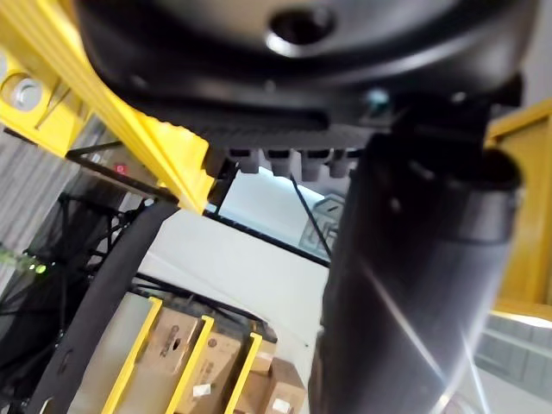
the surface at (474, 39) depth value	4.1 cm
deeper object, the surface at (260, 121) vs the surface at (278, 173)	the surface at (278, 173)
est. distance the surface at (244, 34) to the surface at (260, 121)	1.6 cm
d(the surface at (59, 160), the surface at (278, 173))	171.3 cm
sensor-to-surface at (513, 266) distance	38.3 cm
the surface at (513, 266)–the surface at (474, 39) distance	46.7 cm
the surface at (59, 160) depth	133.6 cm
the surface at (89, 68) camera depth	17.1 cm
